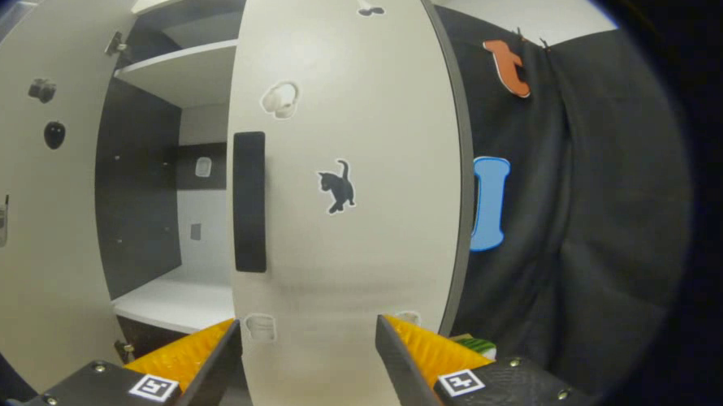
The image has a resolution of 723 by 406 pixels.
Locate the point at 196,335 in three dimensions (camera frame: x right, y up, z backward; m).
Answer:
(-0.081, -0.079, -0.097)

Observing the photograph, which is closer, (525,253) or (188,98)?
(188,98)

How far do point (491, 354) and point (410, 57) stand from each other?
747mm

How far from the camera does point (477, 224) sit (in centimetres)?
72.6

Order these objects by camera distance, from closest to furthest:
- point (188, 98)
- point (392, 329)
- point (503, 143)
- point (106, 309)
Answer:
point (392, 329) < point (106, 309) < point (188, 98) < point (503, 143)

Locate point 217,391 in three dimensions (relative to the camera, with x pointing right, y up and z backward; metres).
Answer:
(-0.057, -0.095, -0.071)

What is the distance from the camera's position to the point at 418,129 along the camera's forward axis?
0.867ft

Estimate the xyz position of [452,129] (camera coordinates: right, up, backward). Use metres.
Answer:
(0.107, 0.093, -0.271)

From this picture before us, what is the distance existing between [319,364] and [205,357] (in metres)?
0.24

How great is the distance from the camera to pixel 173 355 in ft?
0.24

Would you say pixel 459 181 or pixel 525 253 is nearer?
pixel 459 181

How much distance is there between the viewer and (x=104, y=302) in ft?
0.73

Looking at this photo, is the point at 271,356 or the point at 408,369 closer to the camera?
the point at 408,369

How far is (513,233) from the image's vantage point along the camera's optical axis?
74.9 cm

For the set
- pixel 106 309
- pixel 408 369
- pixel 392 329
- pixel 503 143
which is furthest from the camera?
pixel 503 143

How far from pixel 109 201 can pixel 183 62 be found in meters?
0.30

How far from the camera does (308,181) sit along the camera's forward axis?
9.83 inches

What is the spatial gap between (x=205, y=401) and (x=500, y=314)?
3.336 ft

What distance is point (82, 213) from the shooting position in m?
0.20

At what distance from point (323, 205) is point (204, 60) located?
0.34 meters

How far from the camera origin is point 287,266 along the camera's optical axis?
0.25 meters

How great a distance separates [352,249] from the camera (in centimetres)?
26.1

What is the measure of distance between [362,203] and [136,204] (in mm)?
437
